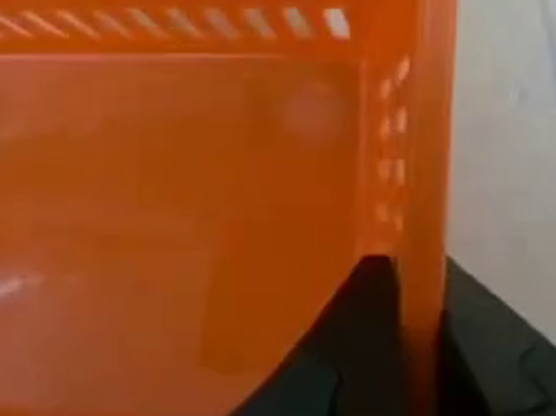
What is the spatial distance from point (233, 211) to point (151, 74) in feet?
0.116

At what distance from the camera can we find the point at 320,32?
5.33 inches

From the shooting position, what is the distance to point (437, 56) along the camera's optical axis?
0.079 metres

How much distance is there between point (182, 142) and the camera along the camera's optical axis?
157 millimetres

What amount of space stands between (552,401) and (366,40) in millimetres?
91

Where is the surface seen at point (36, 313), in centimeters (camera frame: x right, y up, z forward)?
(-5.4, -2.3, 16.6)

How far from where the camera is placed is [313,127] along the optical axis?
152 millimetres

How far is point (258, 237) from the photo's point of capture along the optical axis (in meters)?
0.155

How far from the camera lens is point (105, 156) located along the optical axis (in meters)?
0.161

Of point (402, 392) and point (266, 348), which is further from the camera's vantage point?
point (266, 348)

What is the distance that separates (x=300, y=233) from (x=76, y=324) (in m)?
0.054

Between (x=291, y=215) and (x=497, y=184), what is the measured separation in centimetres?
4.3

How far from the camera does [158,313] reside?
0.526ft

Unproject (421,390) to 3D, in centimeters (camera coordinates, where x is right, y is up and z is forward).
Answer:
(1.6, -2.0, 8.1)

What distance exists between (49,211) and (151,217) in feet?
0.078

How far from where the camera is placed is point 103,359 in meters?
0.163

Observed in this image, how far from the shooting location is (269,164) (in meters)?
0.154

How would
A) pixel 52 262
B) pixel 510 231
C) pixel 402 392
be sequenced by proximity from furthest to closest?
pixel 52 262 > pixel 510 231 > pixel 402 392

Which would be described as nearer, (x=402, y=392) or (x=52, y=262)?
(x=402, y=392)

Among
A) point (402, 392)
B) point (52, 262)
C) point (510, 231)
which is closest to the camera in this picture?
point (402, 392)

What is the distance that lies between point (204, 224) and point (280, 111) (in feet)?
0.097

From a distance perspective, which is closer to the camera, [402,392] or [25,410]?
[402,392]

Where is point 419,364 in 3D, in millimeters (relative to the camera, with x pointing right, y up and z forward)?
(16, -17, 81)
